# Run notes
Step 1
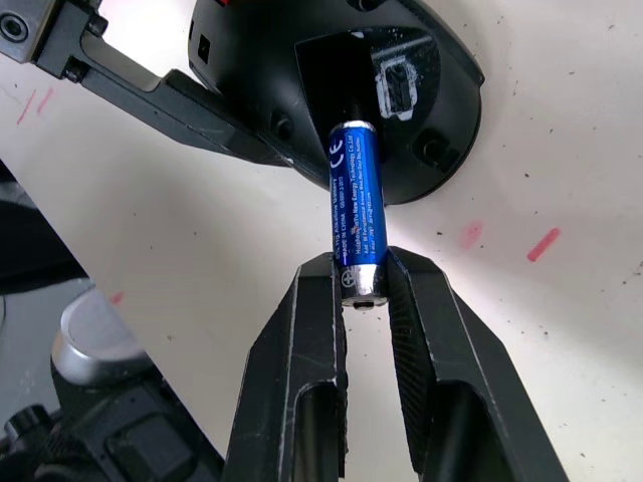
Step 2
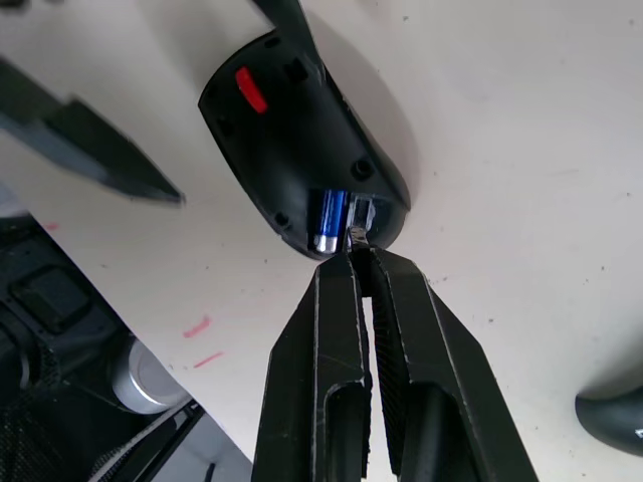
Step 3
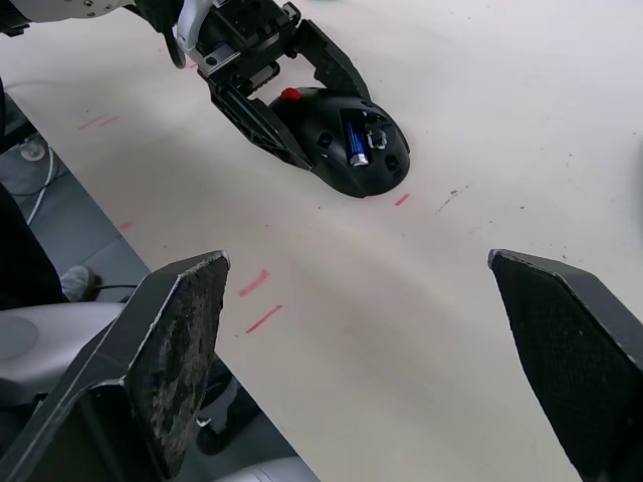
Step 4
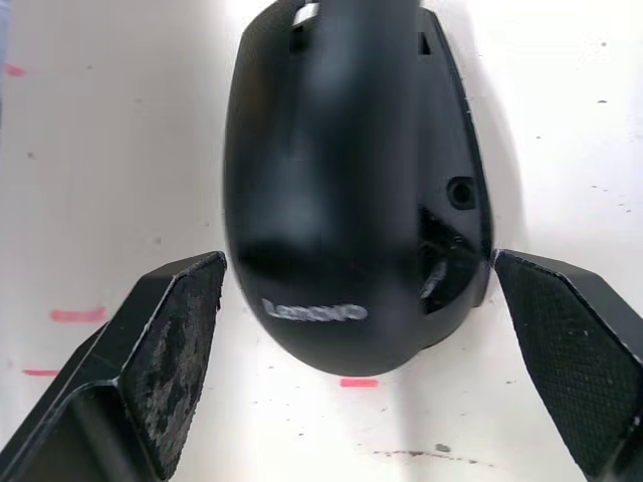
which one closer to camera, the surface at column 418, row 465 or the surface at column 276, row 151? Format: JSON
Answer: {"answer": "surface at column 276, row 151"}
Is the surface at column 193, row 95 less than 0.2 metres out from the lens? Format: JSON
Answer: {"answer": true}
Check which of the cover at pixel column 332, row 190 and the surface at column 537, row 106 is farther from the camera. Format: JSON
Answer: {"answer": "surface at column 537, row 106"}
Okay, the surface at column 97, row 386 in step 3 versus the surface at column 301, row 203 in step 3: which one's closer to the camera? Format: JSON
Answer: {"answer": "surface at column 97, row 386 in step 3"}
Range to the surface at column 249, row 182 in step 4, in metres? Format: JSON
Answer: {"answer_m": 0.098}
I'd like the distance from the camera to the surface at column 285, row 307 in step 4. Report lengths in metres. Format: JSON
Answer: {"answer_m": 0.091}
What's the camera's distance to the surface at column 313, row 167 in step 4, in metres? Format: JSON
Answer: {"answer_m": 0.089}
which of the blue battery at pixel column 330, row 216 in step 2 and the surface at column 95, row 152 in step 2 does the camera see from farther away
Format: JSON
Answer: {"answer": "blue battery at pixel column 330, row 216 in step 2"}
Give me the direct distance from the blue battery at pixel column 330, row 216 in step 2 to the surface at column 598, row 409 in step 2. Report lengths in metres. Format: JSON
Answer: {"answer_m": 0.169}
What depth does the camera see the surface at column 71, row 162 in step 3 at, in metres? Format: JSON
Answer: {"answer_m": 0.290}
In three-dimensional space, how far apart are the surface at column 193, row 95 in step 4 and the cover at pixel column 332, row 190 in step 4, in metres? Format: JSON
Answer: {"answer_m": 0.080}
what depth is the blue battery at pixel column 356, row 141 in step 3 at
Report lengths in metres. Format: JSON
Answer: {"answer_m": 0.232}
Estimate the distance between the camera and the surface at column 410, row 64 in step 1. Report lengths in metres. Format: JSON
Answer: {"answer_m": 0.103}
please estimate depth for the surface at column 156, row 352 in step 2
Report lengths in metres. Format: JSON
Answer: {"answer_m": 0.238}
